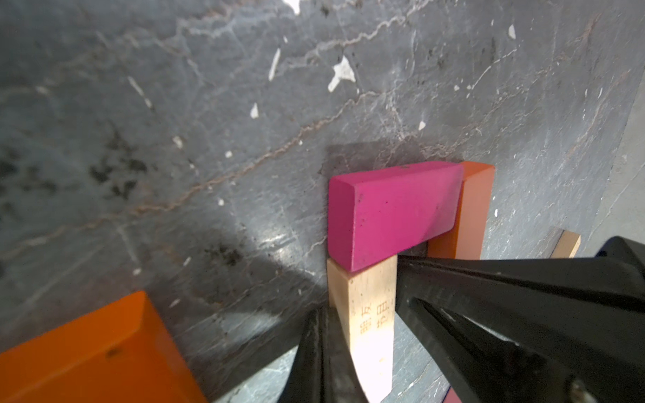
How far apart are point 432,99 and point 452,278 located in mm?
65

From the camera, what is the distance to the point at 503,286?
6.9 centimetres

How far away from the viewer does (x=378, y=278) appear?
87 mm

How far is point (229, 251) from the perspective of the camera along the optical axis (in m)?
0.07

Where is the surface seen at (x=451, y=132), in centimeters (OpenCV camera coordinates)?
(5.9, -3.0, 10.8)

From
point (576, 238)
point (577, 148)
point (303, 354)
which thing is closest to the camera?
point (303, 354)

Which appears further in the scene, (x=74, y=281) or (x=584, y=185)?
(x=584, y=185)

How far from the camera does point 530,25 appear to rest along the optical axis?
122 mm

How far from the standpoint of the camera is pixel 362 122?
79 mm

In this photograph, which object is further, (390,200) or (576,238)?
(576,238)

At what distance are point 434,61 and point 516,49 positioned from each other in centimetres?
7.0

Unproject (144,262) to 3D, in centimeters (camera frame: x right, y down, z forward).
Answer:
(-4.2, 1.3, 5.6)

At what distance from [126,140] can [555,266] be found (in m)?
0.11

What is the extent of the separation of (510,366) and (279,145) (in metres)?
0.11

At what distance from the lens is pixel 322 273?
3.48 inches

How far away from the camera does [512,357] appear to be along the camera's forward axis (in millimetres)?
86

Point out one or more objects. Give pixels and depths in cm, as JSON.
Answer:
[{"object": "magenta brick", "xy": [391, 214], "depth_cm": 8.0}]

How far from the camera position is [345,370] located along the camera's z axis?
6.5 cm
